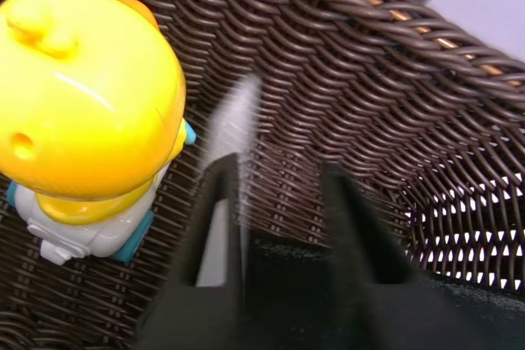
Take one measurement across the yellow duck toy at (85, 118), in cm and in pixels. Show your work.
True size: about 4.7 cm
Endpoints: (2, 172), (177, 60)
Apparent size = sqrt((177 - 2)^2 + (172 - 60)^2) = 208 px
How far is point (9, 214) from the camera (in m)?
0.179
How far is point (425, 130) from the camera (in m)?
0.177
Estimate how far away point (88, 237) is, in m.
0.148
